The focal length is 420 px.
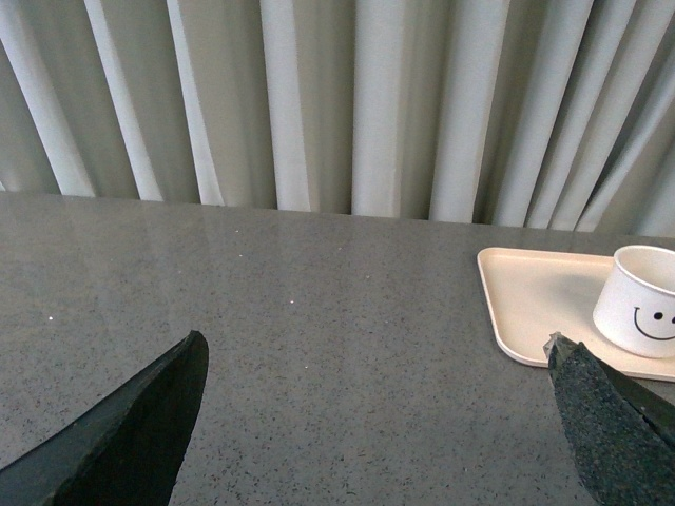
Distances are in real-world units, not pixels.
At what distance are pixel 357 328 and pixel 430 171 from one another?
1.103 ft

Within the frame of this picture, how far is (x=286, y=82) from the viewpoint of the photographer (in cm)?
58.9

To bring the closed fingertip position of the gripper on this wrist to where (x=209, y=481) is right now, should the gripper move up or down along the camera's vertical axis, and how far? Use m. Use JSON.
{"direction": "down", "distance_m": 0.145}

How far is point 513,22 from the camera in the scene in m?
0.541

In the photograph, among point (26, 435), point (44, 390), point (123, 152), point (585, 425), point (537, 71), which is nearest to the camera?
point (585, 425)

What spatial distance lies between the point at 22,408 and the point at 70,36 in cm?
54.7

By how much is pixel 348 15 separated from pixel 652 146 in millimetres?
469

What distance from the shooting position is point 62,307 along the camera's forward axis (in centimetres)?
49.4

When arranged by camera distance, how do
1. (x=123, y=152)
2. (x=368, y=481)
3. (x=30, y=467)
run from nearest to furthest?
(x=30, y=467) → (x=368, y=481) → (x=123, y=152)

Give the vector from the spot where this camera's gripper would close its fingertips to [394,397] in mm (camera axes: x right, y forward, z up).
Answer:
(44, 282, -105)

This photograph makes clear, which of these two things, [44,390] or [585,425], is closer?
[585,425]

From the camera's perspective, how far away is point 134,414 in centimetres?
7.1

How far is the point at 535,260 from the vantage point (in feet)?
1.932

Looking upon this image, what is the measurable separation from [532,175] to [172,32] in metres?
0.568

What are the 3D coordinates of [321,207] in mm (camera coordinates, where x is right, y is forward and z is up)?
(-27, 737, 91)

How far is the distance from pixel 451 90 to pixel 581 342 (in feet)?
1.205

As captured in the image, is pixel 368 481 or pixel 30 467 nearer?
pixel 30 467

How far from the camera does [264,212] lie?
723 millimetres

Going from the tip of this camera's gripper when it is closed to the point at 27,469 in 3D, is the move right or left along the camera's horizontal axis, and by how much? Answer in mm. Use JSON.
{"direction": "left", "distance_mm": 53}

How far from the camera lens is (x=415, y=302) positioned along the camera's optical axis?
1.669 ft

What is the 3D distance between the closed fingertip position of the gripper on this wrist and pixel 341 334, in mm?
360

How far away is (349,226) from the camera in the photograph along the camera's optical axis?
682 mm

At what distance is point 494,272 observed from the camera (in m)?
0.565

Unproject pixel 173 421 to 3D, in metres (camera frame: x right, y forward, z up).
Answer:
(-0.032, 0.083, -0.032)

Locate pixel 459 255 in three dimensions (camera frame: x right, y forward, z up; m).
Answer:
(0.175, 0.603, 0.005)

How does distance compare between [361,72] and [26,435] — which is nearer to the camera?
[26,435]

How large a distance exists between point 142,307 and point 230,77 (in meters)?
0.359
